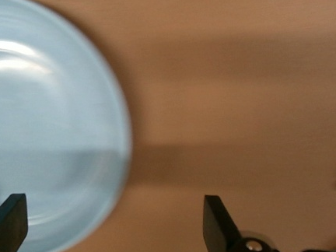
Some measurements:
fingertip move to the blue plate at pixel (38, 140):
left 6 cm, then up 2 cm, then forward 7 cm
